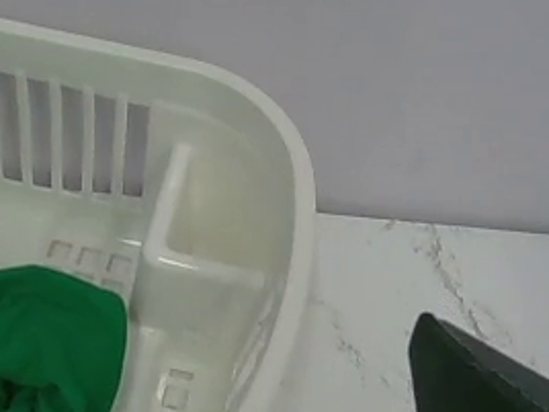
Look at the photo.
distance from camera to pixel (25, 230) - 56 cm.
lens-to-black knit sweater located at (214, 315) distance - Can't see any black knit sweater.
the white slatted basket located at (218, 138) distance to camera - 49 cm.
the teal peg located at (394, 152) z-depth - Teal peg not visible.
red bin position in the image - Red bin not found.
